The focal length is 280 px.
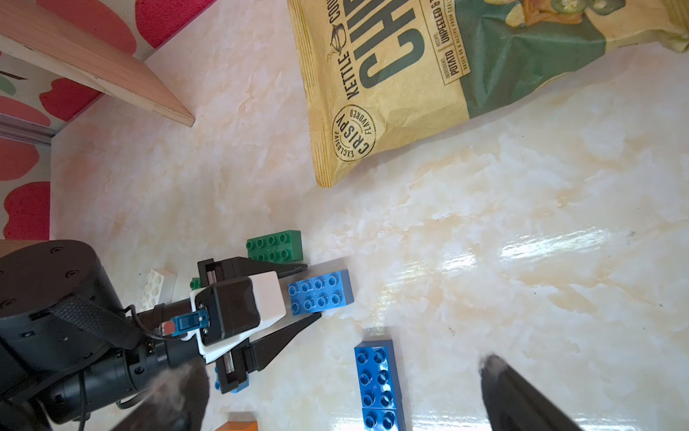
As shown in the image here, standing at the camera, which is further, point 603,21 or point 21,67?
point 21,67

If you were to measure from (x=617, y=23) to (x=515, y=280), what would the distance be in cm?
16.8

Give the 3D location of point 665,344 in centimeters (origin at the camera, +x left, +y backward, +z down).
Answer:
(-21.4, -19.2, 8.1)

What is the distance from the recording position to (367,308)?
0.281m

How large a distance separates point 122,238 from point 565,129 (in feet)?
2.014

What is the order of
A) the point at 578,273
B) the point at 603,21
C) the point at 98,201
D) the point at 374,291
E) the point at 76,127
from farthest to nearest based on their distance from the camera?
the point at 76,127 > the point at 98,201 > the point at 374,291 > the point at 578,273 > the point at 603,21

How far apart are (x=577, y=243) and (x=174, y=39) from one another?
1.983 feet

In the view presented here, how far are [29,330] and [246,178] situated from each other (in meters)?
0.246

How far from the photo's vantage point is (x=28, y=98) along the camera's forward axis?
58.1cm

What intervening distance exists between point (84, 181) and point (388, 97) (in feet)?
2.100

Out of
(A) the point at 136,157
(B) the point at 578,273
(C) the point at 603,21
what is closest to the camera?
(C) the point at 603,21

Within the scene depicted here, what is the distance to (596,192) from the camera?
0.215 meters

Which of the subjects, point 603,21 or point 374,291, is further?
point 374,291

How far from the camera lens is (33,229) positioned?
62.6cm

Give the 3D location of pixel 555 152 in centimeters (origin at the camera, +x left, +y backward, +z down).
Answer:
(-16.8, -22.9, -4.7)

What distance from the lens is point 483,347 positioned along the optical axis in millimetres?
236

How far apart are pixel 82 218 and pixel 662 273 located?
0.801 m

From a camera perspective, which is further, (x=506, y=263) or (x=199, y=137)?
(x=199, y=137)

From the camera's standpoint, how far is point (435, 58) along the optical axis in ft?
0.685

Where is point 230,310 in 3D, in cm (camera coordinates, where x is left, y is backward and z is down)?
(8.0, -19.9, 6.3)

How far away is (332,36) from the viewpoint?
255 mm

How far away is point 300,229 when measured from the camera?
1.065ft

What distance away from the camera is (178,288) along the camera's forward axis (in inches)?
15.83
